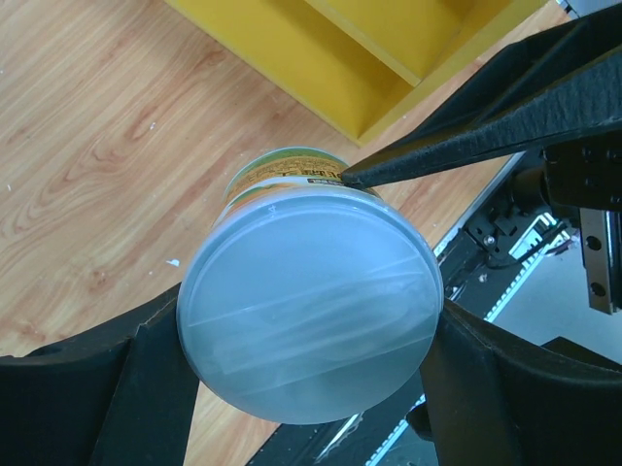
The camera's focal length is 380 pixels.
I need the width of the lid.
Answer:
Approximately 7.1 cm.
Let me know the depth of the lid.
Answer:
Approximately 10.0 cm.
